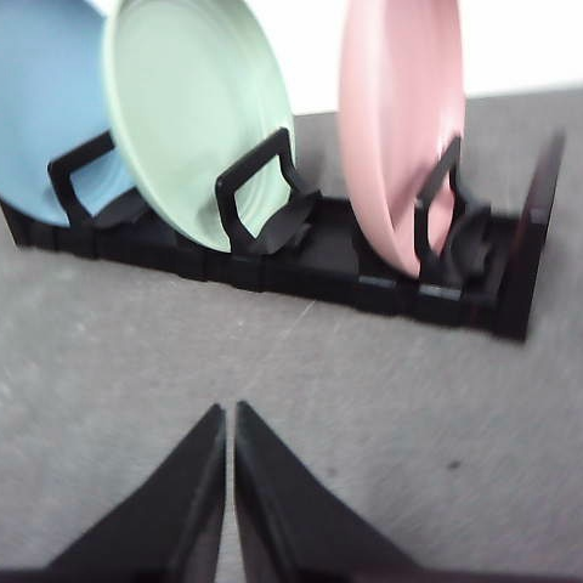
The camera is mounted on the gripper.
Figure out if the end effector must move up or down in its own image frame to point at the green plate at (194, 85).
up
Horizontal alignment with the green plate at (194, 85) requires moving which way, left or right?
left
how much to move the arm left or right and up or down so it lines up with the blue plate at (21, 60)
16.7cm to the left and 8.4cm up
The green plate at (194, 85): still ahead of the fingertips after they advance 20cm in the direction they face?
yes
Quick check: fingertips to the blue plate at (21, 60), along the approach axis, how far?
38.0cm
